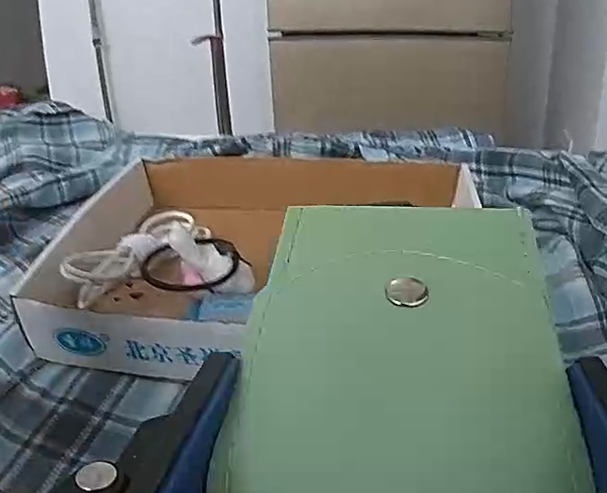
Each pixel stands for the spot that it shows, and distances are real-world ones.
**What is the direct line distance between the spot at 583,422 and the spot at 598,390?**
0.7 centimeters

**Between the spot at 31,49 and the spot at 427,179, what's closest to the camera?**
the spot at 427,179

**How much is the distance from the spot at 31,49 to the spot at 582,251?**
368.8 centimeters

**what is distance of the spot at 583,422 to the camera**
9.6 centimeters

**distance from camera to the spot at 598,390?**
9.5 centimeters

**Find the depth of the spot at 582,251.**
33.0 centimeters

